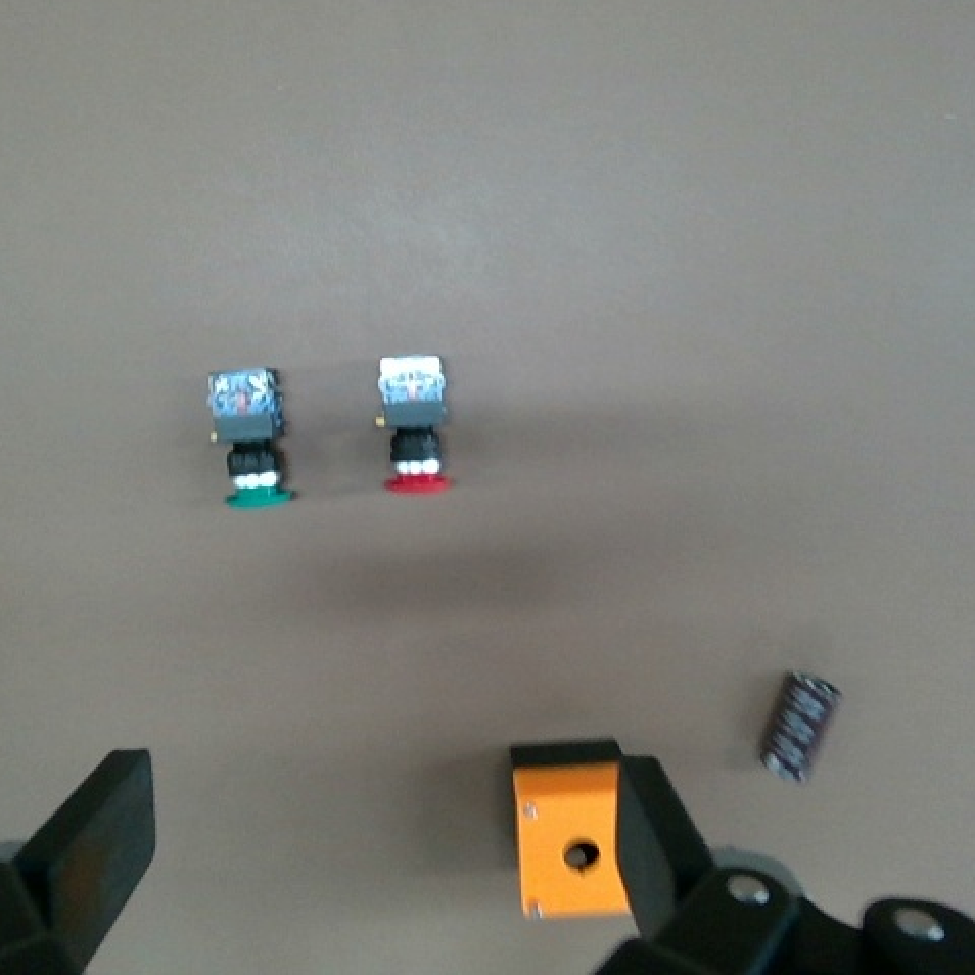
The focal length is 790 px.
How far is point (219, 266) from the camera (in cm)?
45.3
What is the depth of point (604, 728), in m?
0.513
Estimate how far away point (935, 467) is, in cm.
47.9
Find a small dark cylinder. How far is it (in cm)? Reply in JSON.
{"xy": [800, 724], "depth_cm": 48.8}
